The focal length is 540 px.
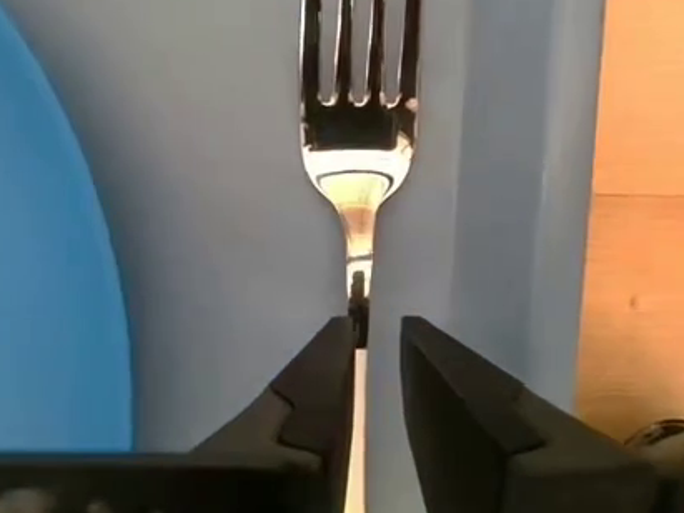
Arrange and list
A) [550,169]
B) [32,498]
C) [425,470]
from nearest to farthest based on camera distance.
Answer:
1. [32,498]
2. [425,470]
3. [550,169]

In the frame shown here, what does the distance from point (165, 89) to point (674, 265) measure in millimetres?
124

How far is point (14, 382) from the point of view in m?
0.123

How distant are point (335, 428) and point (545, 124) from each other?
8.3 cm

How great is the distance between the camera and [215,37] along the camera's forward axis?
0.119 meters

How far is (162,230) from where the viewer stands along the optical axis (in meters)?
0.123

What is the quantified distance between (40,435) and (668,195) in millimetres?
156

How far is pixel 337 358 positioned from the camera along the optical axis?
0.269ft

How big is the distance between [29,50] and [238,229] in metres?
0.060

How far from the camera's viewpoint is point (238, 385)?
127mm

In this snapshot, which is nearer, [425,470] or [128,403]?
[425,470]

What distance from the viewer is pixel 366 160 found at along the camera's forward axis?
0.396ft

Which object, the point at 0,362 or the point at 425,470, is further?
the point at 0,362

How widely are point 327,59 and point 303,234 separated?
39mm

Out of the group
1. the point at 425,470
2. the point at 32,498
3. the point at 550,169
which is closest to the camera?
the point at 32,498

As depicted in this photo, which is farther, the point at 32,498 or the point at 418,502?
the point at 418,502

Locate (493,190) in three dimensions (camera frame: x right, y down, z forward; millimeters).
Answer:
(34, -15, 122)

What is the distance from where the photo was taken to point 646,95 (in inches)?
4.87

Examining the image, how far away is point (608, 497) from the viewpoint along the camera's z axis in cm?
4.3

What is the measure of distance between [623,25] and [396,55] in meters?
0.052

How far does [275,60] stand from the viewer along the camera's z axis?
12.0 centimetres

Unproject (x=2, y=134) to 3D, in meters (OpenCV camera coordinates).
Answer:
(-0.076, -0.027, 0.118)

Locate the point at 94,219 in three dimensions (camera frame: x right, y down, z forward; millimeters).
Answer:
(-56, -8, 120)
